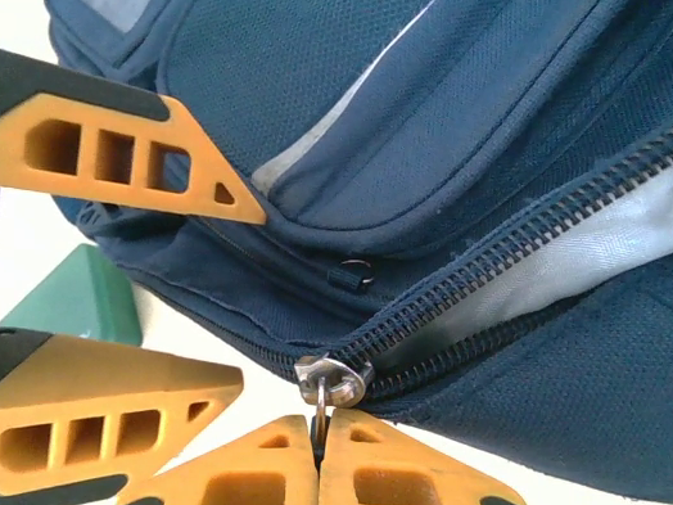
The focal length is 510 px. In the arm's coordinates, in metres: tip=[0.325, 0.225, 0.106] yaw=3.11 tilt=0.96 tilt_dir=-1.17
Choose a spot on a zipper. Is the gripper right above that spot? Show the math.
Zipper: pixel (412, 330)
Where the gripper would land: (379, 441)
Gap right in the image ~ 0.021 m
Gap up in the image ~ 0.017 m
Image right, in the arm's axes = (cos(yaw), sin(yaw)) = (cos(3.11), sin(3.11)) = (-1.000, 0.032)
Image up, in the arm's axes = (-sin(yaw), cos(yaw)) = (-0.032, -1.000)
Move = gap right * image right + gap up * image up = 0.021 * (-1.000, 0.032) + 0.017 * (-0.032, -1.000) = (-0.022, -0.016) m
Goal = tip + move = (0.325, 0.225) + (-0.022, -0.016) = (0.303, 0.209) m
Distance to move = sqrt((-0.022)**2 + (-0.016)**2) = 0.027 m
Lined up (within 0.02 m)? 0.027 >= 0.02, so no
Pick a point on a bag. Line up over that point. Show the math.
Bag: pixel (480, 143)
Where the gripper would land: (379, 441)
Gap right in the image ~ 0.033 m
Gap up in the image ~ 0.059 m
Image right, in the arm's axes = (cos(yaw), sin(yaw)) = (cos(3.11), sin(3.11)) = (-1.000, 0.032)
Image up, in the arm's axes = (-sin(yaw), cos(yaw)) = (-0.032, -1.000)
Move = gap right * image right + gap up * image up = 0.033 * (-1.000, 0.032) + 0.059 * (-0.032, -1.000) = (-0.035, -0.058) m
Goal = tip + move = (0.325, 0.225) + (-0.035, -0.058) = (0.290, 0.167) m
Distance to move = sqrt((-0.035)**2 + (-0.058)**2) = 0.068 m
Already lined up (within 0.02 m)? 0.068 >= 0.02, so no
